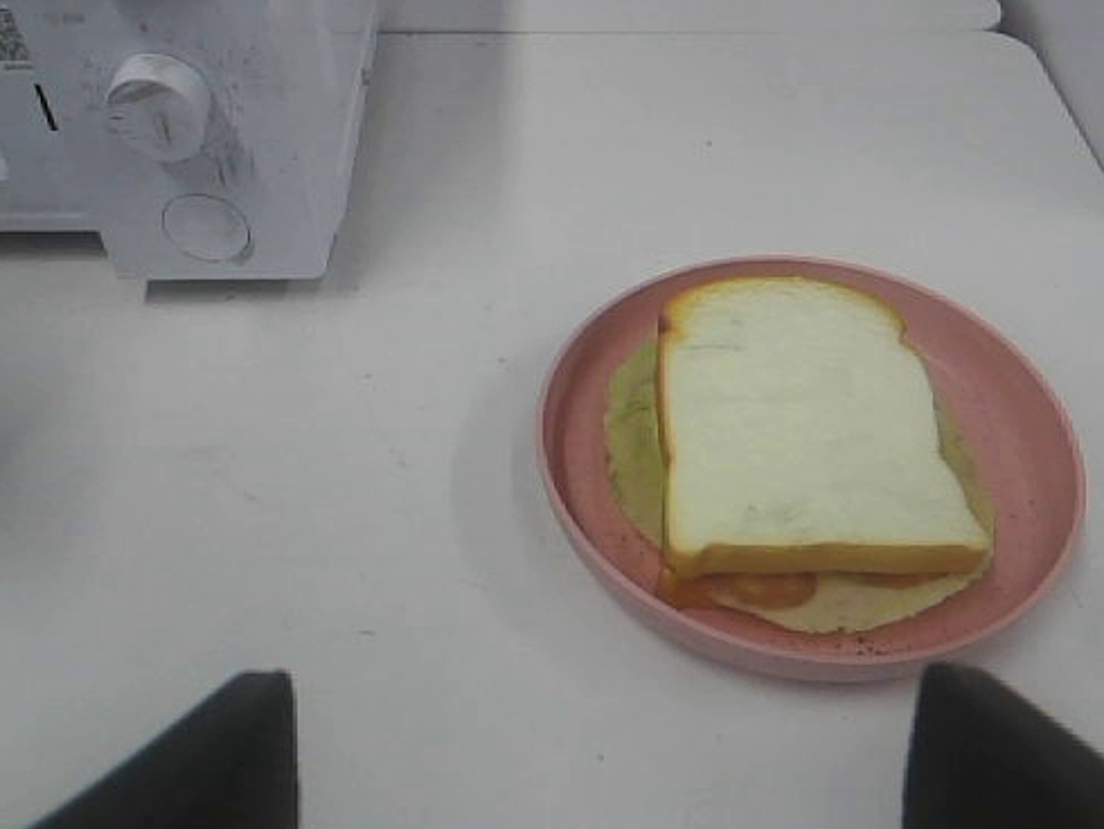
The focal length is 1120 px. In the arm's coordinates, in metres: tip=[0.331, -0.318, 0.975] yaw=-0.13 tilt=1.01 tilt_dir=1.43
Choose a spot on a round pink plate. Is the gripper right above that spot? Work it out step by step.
Round pink plate: at (1021, 442)
Spot straight below the gripper: below the image
Offset right in the image ≈ 0.181 m
Offset up in the image ≈ 0.230 m
Image right, in the arm's axes = (cos(yaw), sin(yaw)) = (cos(-0.13), sin(-0.13)) = (0.992, -0.130)
Image up, in the arm's axes = (-sin(yaw), cos(yaw)) = (0.130, 0.992)
Move = offset right · image right + offset up · image up = 0.181 · (0.992, -0.130) + 0.230 · (0.130, 0.992) = (0.209, 0.205) m
Target = tip + move = (0.331, -0.318) + (0.209, 0.205) = (0.540, -0.113) m
Length of the move = √(0.209² + 0.205²) = 0.293 m
Lined up (within 0.02 m)? 0.293 ≥ 0.02, so no
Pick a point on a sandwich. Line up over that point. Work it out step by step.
Sandwich: at (796, 422)
Spot straight below the gripper: below the image
Offset right in the image ≈ 0.081 m
Offset up in the image ≈ 0.210 m
Image right, in the arm's axes = (cos(yaw), sin(yaw)) = (cos(-0.13), sin(-0.13)) = (0.992, -0.130)
Image up, in the arm's axes = (-sin(yaw), cos(yaw)) = (0.130, 0.992)
Move = offset right · image right + offset up · image up = 0.081 · (0.992, -0.130) + 0.210 · (0.130, 0.992) = (0.108, 0.198) m
Target = tip + move = (0.331, -0.318) + (0.108, 0.198) = (0.439, -0.120) m
Length of the move = √(0.108² + 0.198²) = 0.226 m
Lined up before moving (within 0.02 m)? 0.226 ≥ 0.02, so no
